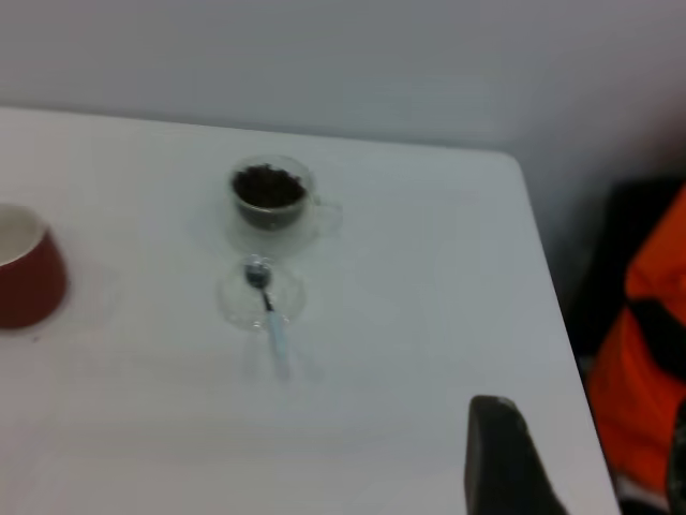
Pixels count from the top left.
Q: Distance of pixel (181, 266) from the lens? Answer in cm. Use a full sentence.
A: Measured from the camera, pixel (181, 266) is 66.6 cm away.
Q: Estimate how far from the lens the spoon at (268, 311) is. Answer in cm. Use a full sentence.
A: The scene depth at the spoon at (268, 311) is 63.8 cm.
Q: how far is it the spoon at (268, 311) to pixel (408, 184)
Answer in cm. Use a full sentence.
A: As the crow flies, the spoon at (268, 311) to pixel (408, 184) is 25.3 cm.
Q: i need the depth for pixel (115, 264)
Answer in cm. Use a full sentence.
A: The z-distance from the camera to pixel (115, 264) is 65.8 cm.
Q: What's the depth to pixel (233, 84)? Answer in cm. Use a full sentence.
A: The z-distance from the camera to pixel (233, 84) is 78.4 cm.
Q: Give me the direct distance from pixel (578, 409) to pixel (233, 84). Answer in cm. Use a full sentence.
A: The estimated distance from pixel (233, 84) to pixel (578, 409) is 52.3 cm.
